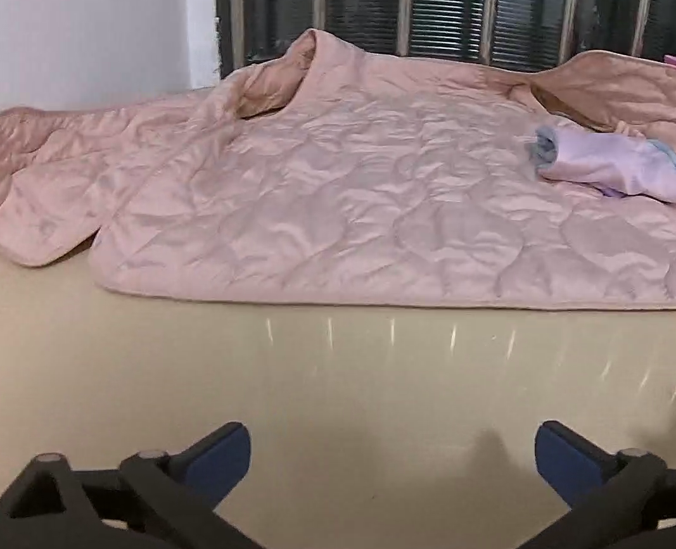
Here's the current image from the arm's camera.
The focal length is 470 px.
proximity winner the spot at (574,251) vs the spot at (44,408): the spot at (44,408)
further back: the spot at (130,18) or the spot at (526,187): the spot at (130,18)
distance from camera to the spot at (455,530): 0.149 metres
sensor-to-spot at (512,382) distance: 0.208 metres
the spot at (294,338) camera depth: 0.240 metres
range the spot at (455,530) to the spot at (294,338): 0.126 metres
